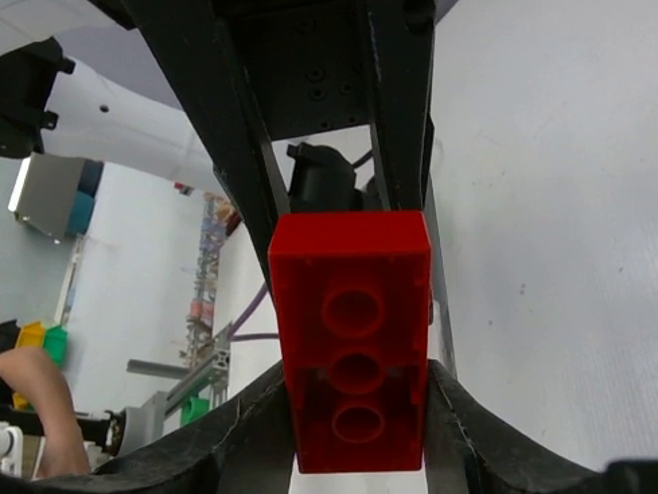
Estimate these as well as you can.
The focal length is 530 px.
For a two-finger grasp, how wide is the red lego brick at pixel (349,272)?
3.3 centimetres
